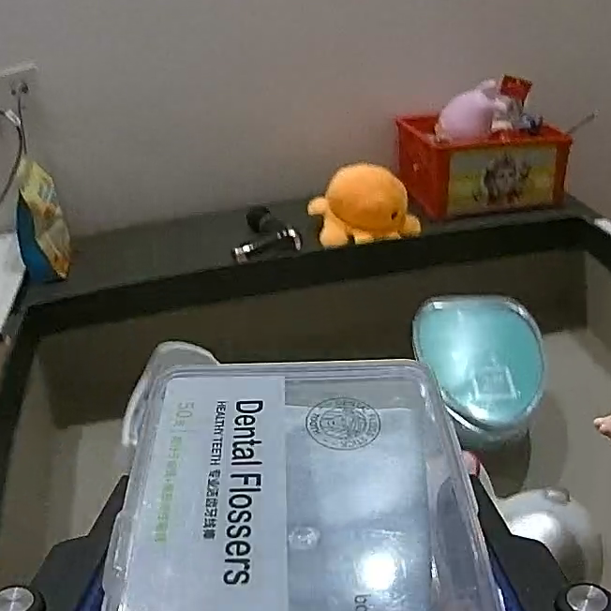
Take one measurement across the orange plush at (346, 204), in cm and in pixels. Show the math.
True size: about 18.5 cm
Edge pixels: (307, 210), (407, 197)
Size in pixels = sqrt((407 - 307)^2 + (210 - 197)^2) = 101 px
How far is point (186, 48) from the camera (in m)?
1.002
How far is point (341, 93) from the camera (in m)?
1.115
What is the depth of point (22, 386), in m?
0.210
